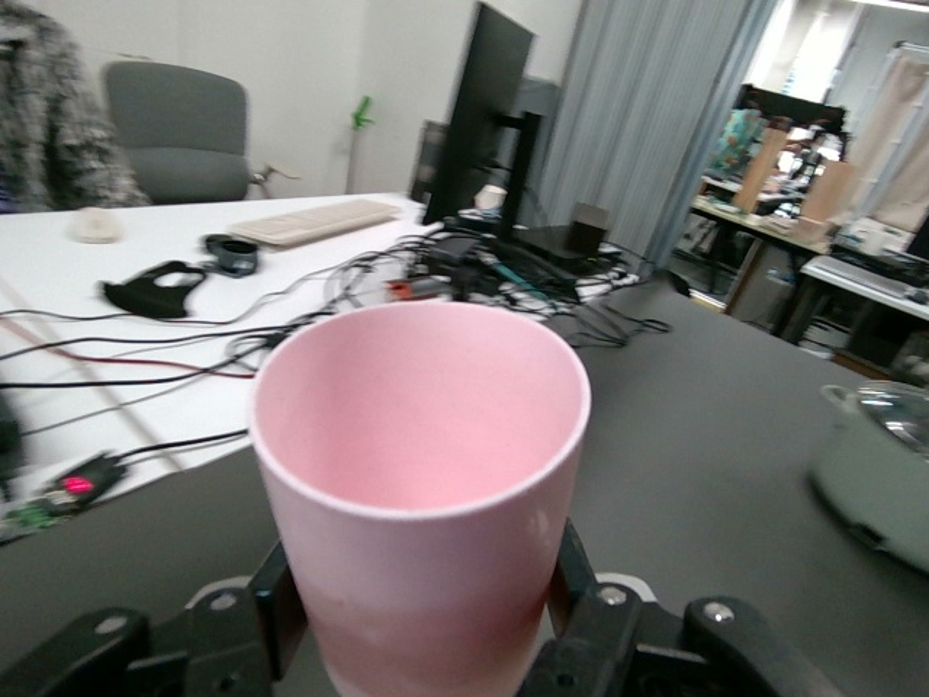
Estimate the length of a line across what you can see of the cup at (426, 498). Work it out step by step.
Real span ~ 5.5 cm
Edges: (269, 498), (571, 498)
Apparent span = 571 - 269 = 302 px
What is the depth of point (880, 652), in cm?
52.5
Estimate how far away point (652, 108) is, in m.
2.27
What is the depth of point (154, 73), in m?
1.73
